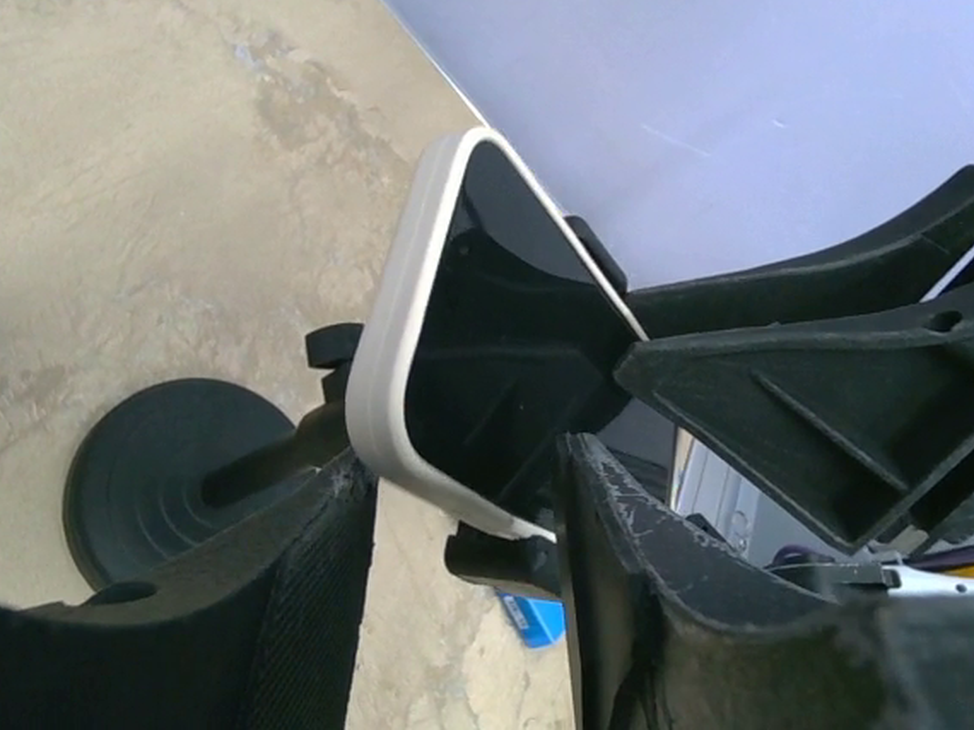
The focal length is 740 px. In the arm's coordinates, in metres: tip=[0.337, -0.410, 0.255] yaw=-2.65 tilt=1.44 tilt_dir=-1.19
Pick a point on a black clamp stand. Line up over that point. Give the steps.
Black clamp stand: pixel (192, 455)
Spot straight below the gripper: (480, 450)
Offset right in the picture ~ 0.006 m, after correcting for the viewing angle (in raw pixels, the point is left of the landing spot)
Offset up in the picture ~ 0.071 m
Picture right, in the arm's axes = (cos(yaw), sin(yaw)) = (cos(-2.65), sin(-2.65)) = (-0.882, -0.472)
Picture up, in the arm's axes = (-sin(yaw), cos(yaw)) = (0.472, -0.882)
Move = offset right * picture right + offset up * picture up = 0.006 * (-0.882, -0.472) + 0.071 * (0.472, -0.882) = (0.028, -0.065) m
New position = tip + move = (0.337, -0.410) + (0.028, -0.065) = (0.365, -0.475) m
Length of the move = sqrt(0.028**2 + (-0.065)**2) = 0.071 m
Lined up before moving (within 0.02 m)? 0.071 >= 0.02, so no
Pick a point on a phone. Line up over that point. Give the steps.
Phone: pixel (499, 335)
Spot straight below the gripper: (480, 450)
Offset right in the picture ~ -0.002 m
Offset up in the picture ~ 0.022 m
Picture right, in the arm's axes = (cos(yaw), sin(yaw)) = (cos(-2.65), sin(-2.65)) = (-0.882, -0.472)
Picture up, in the arm's axes = (-sin(yaw), cos(yaw)) = (0.472, -0.882)
Move = offset right * picture right + offset up * picture up = -0.002 * (-0.882, -0.472) + 0.022 * (0.472, -0.882) = (0.012, -0.018) m
New position = tip + move = (0.337, -0.410) + (0.012, -0.018) = (0.349, -0.428) m
Length of the move = sqrt(0.012**2 + (-0.018)**2) = 0.022 m
Lined up before moving (within 0.02 m)? 0.022 >= 0.02, so no
